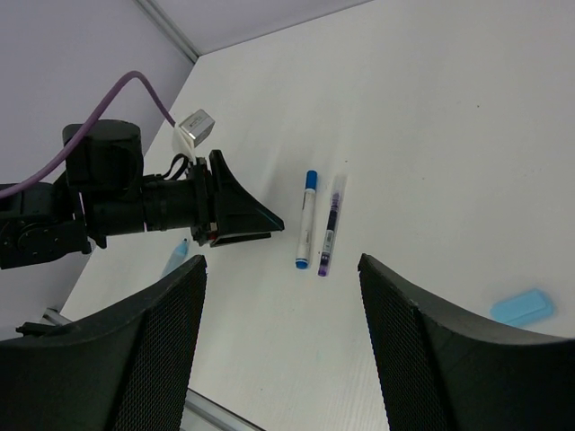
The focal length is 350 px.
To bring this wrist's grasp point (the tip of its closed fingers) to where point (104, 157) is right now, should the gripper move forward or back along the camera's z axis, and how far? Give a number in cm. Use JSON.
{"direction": "forward", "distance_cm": 16.9}

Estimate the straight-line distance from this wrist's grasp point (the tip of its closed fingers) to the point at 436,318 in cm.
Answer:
7.6

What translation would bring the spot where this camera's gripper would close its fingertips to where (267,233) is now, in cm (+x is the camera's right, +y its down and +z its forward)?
(-2.2, 0.2, 31.1)

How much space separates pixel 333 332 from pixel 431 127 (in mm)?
279

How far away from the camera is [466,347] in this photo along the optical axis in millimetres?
62

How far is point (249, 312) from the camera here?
17.79 inches

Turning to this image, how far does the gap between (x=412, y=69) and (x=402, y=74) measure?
0.049ft

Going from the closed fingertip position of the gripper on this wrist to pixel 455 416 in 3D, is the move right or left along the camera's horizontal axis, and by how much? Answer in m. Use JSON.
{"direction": "right", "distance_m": 0.036}

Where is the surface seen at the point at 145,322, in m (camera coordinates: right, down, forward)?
(-0.035, 0.026, 0.087)

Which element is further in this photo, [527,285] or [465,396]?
[527,285]

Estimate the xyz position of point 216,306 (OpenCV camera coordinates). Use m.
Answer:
(-0.097, 0.125, 0.487)

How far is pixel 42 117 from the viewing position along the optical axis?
0.707 m

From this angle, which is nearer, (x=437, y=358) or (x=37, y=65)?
(x=437, y=358)

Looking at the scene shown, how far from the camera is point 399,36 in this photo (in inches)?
21.90

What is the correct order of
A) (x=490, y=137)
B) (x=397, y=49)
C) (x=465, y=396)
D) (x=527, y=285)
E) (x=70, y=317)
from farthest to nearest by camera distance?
(x=70, y=317), (x=397, y=49), (x=490, y=137), (x=527, y=285), (x=465, y=396)

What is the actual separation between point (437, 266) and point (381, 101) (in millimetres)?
265

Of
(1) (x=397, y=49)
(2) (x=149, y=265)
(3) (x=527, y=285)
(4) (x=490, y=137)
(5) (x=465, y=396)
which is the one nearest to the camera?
(5) (x=465, y=396)

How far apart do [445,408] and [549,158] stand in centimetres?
37.6

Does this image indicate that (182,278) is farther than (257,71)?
No

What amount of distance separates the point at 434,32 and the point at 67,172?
0.522 m

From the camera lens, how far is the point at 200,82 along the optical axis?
851mm

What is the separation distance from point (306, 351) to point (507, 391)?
354mm

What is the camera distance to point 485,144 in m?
0.392

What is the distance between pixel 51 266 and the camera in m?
0.740

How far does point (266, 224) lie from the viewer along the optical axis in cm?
41.5

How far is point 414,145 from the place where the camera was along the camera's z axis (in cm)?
44.1

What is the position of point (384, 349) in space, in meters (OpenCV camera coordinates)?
(0.032, 0.043, 0.112)
